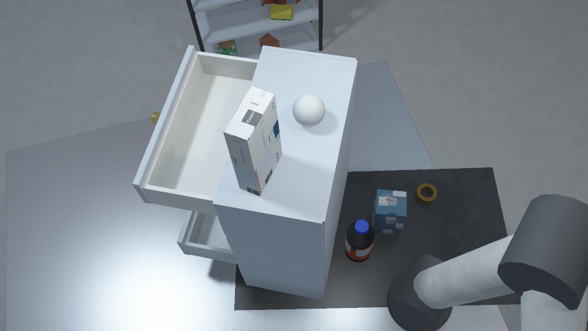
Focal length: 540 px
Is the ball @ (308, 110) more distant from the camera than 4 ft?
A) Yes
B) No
B) No
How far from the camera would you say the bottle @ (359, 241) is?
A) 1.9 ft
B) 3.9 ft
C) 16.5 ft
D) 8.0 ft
B) 3.9 ft
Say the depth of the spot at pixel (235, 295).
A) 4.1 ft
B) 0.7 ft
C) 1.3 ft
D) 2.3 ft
A) 4.1 ft
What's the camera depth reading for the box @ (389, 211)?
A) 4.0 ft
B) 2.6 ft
A) 4.0 ft
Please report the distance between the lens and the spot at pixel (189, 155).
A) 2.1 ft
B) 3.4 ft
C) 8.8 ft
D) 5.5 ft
B) 3.4 ft
